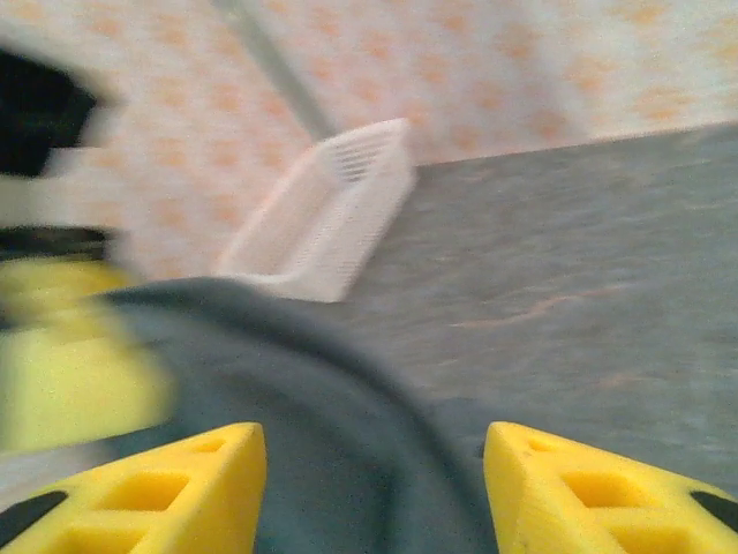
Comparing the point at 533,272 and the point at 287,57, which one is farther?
the point at 287,57

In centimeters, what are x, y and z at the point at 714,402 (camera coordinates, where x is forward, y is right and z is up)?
(33.5, 25.6, -9.7)

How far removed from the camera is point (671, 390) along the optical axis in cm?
35.5

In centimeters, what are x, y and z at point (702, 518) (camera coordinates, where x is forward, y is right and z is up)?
(5.8, 4.3, -3.2)

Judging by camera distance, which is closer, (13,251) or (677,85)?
(13,251)

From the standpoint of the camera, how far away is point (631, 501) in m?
0.067

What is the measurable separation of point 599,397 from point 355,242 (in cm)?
40.1

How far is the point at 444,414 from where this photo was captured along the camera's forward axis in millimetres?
453

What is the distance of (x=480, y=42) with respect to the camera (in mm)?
592

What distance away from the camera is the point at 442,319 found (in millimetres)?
537

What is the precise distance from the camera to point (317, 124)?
0.885 m

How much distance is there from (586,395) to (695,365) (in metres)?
0.086

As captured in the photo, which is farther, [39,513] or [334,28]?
[334,28]

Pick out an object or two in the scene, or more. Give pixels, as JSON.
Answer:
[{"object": "shirt", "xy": [347, 439]}, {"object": "basket", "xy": [336, 212]}]

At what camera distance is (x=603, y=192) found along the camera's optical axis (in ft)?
1.734

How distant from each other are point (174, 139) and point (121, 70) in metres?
0.115

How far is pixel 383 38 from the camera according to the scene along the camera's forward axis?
2.187 feet

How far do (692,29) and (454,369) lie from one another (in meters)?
0.429
